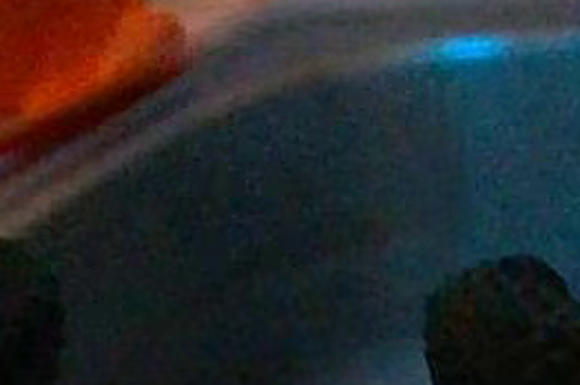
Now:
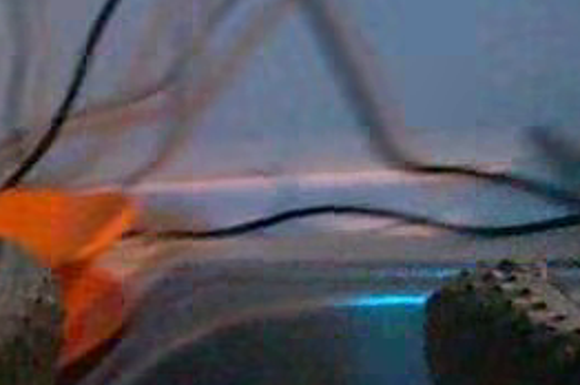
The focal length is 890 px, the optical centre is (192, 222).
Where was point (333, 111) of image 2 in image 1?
out of view
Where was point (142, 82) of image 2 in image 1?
out of view
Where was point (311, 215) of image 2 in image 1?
out of view
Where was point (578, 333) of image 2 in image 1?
on the gripper
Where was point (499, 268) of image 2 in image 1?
on the gripper
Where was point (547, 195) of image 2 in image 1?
out of view
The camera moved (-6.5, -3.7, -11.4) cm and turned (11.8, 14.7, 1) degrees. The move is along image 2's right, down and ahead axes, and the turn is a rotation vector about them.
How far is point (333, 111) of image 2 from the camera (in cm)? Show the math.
In image 1: out of view, so can't triangulate
Depth ≈ 54.1 cm
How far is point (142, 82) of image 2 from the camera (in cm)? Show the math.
In image 1: out of view, so can't triangulate
Depth ≈ 57.4 cm
